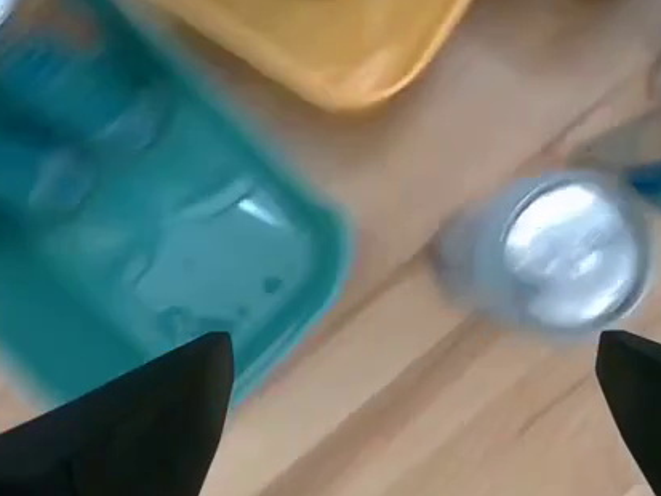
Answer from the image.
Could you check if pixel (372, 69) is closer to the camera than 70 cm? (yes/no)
Yes.
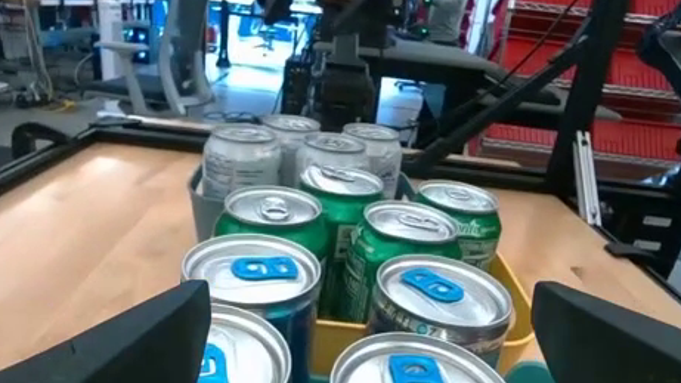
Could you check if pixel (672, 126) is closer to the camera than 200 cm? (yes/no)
No.
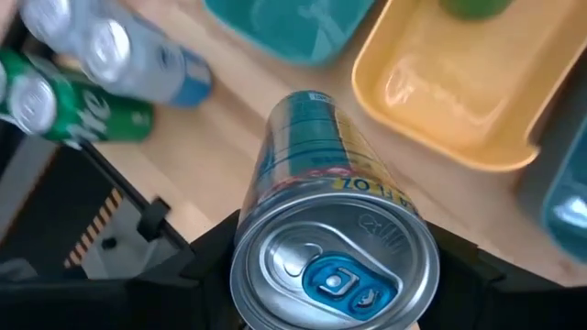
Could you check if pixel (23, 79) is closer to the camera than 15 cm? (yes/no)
No.
